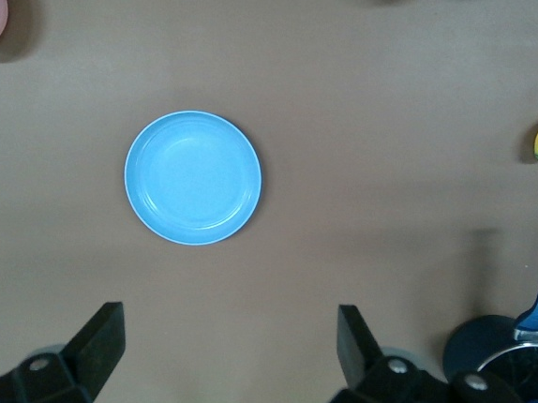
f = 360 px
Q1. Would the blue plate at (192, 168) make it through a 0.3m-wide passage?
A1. yes

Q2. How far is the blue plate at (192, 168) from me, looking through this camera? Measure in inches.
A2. 21.4

